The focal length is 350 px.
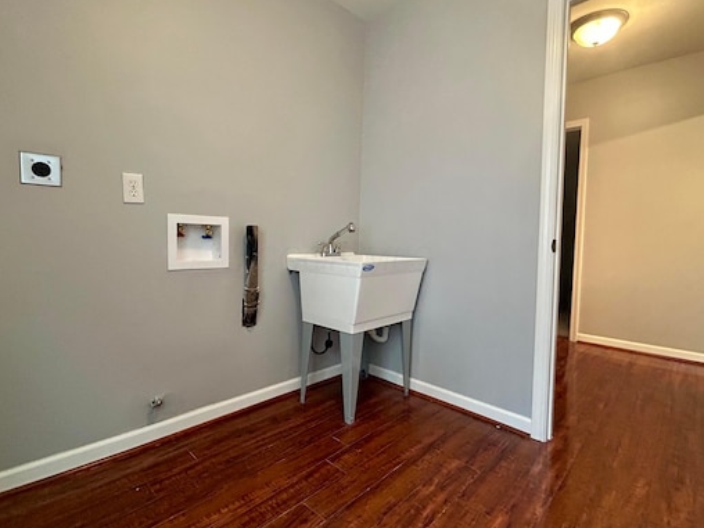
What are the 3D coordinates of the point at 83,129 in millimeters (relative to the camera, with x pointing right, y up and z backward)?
(-1012, 506, -1288)

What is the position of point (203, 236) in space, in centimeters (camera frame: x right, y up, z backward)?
(-73, 14, -168)

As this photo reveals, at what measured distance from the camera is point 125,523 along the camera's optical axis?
112 centimetres

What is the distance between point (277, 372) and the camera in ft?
6.62

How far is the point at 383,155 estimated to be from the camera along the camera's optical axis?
2262mm

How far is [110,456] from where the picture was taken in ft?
4.69

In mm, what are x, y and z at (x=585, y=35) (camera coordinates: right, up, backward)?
(1503, 1483, -2310)

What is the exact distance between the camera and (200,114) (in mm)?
1602

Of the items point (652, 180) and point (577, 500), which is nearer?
point (577, 500)

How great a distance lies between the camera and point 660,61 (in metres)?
2.91

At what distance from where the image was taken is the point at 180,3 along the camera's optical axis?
150 centimetres

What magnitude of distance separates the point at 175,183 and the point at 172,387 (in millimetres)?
924

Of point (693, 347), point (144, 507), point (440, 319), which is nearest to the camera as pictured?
point (144, 507)

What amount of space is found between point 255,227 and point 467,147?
1.21 meters

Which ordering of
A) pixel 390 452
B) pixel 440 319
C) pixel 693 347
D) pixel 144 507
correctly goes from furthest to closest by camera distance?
pixel 693 347, pixel 440 319, pixel 390 452, pixel 144 507

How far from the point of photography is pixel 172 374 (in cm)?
160

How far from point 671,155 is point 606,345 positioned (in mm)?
1665

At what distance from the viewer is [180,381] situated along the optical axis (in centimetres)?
163

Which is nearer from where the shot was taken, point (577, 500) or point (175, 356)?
point (577, 500)

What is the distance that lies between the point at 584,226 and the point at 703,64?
1.42 m

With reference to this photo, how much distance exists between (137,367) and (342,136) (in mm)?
1704

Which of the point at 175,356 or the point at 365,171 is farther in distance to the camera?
the point at 365,171

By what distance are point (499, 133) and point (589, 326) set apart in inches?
97.6
